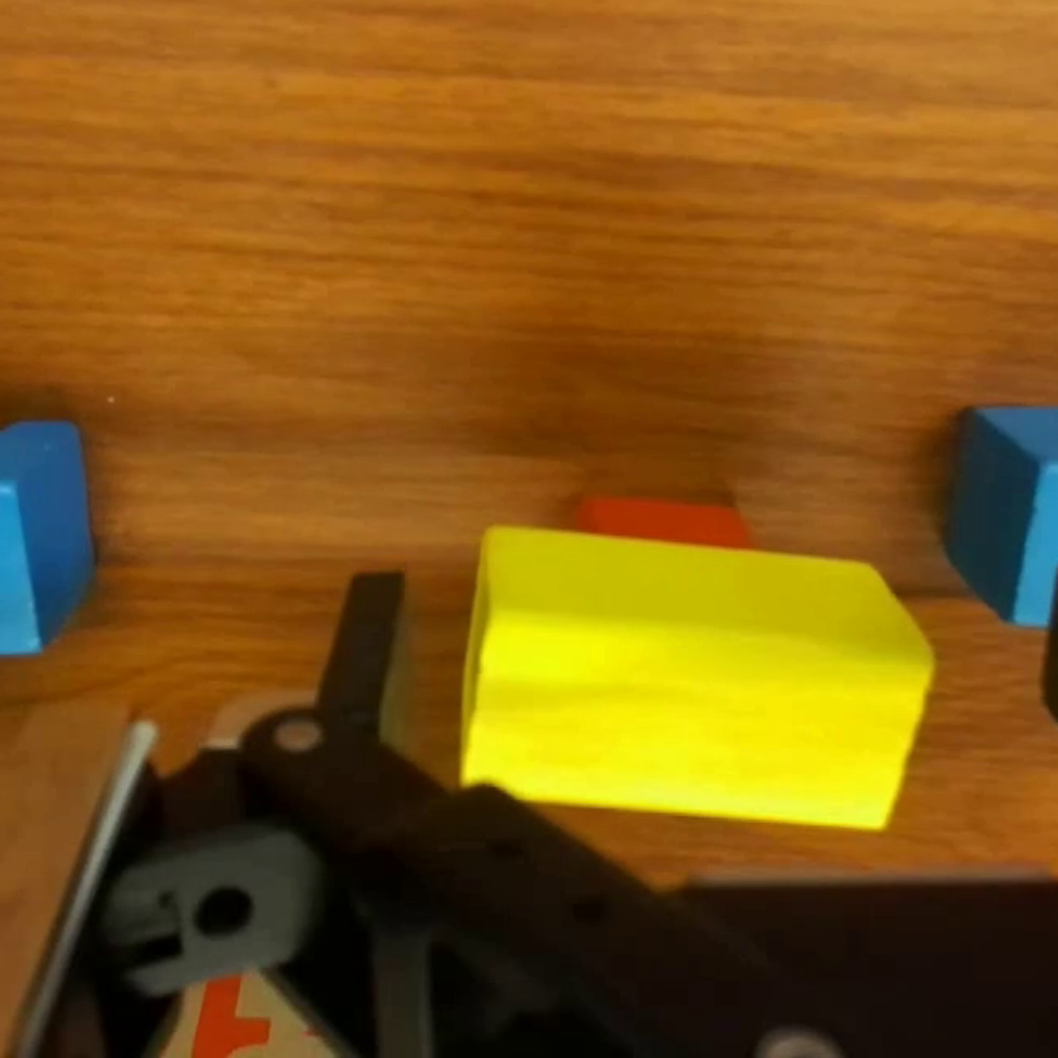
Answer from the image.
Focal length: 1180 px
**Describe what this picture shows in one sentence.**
A dark robotic gripper is near a yellow block on a wood-grain surface, with a red object partly hidden behind the block and blue blocks at the left and right edges.

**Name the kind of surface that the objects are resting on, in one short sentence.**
The objects are on a brown wood-grain surface.

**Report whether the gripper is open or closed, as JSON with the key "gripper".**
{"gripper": "open"}

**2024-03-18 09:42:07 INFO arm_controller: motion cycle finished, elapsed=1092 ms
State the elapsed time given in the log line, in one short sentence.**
The elapsed time was 1092 ms.

**I'm about to grab the yellow block at pixel column 695, row 687. How wide is it? [mm]**
The yellow block at pixel column 695, row 687: about 38 mm.

**Okay, and how long is the yellow block at pixel column 695, row 687? [mm]**
Estimated 61 mm.

